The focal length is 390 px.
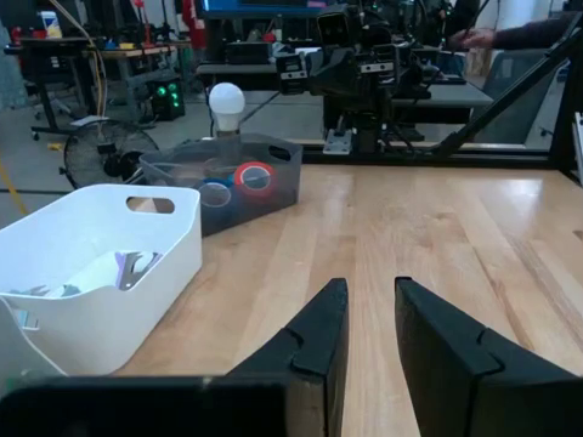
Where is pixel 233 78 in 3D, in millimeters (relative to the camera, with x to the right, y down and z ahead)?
(-151, -375, 1074)

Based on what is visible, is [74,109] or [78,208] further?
[74,109]

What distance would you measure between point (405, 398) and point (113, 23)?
5207mm

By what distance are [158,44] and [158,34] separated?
168 mm

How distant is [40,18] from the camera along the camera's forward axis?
14.379ft

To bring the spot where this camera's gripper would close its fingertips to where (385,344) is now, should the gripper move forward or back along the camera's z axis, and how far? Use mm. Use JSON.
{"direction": "forward", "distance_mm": 210}

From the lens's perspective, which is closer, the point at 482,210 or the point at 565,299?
the point at 565,299

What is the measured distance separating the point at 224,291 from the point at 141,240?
0.127m

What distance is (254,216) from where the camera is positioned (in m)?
0.542

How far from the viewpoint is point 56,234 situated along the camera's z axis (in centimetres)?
40.5

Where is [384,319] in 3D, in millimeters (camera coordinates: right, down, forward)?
(83, 91, 344)

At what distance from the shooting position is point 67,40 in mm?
3994

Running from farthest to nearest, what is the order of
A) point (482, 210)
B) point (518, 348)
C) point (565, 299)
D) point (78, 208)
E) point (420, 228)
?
point (482, 210) → point (420, 228) → point (78, 208) → point (565, 299) → point (518, 348)

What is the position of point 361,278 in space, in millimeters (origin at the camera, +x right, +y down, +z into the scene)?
(74, 63, 406)

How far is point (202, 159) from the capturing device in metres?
0.710

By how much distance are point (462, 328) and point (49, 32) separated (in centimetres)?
506.6

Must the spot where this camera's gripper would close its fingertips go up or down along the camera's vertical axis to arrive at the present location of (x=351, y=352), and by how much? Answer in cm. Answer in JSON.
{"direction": "down", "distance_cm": 8.8}

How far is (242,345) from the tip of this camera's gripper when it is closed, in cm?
24.4

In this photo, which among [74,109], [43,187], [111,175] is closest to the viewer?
[111,175]

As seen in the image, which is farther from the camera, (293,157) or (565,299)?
(293,157)

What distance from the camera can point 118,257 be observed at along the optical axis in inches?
16.84

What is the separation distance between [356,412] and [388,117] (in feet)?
1.819

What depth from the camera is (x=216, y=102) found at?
66.2 cm

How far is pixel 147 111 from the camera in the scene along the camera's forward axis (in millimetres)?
4793

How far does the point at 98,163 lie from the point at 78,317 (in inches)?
98.86

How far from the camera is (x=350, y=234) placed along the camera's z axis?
493 millimetres

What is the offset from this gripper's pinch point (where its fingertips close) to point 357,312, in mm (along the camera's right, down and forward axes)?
(40, 67, 250)
